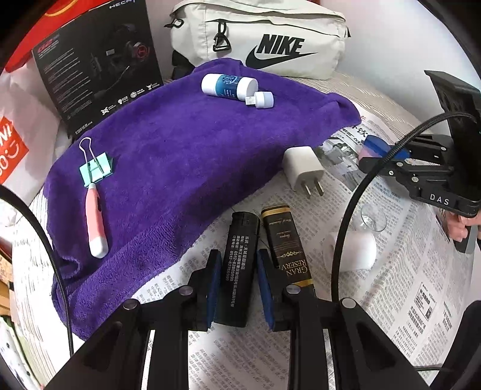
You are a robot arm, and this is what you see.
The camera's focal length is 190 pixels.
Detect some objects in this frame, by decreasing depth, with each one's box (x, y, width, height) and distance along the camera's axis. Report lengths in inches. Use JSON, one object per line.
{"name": "small white plastic cap", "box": [201, 74, 21, 22], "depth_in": 8.4}
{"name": "white plastic cylinder", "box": [201, 74, 58, 27], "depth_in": 8.1}
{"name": "small white plastic cap", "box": [246, 92, 28, 17], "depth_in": 7.9}
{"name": "small white plastic cap", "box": [237, 77, 22, 24], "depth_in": 7.8}
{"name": "purple towel", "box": [44, 58, 316, 282], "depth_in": 6.9}
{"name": "mint green binder clip", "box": [79, 137, 34, 51], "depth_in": 6.4}
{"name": "white power adapter", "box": [283, 146, 41, 52], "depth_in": 5.3}
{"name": "pink white pen", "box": [85, 183, 24, 75], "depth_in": 4.7}
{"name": "small white plastic cap", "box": [89, 236, 20, 23], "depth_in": 4.7}
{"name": "white plastic cylinder", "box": [323, 231, 54, 42], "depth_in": 3.8}

